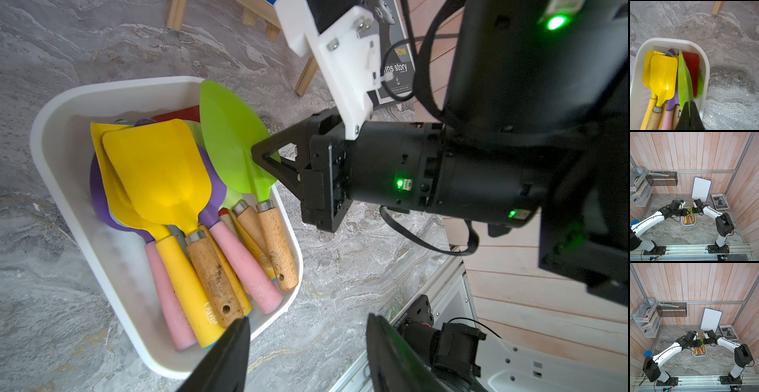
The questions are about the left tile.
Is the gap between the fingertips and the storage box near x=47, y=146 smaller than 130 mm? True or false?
false
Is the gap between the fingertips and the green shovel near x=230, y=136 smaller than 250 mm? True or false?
true
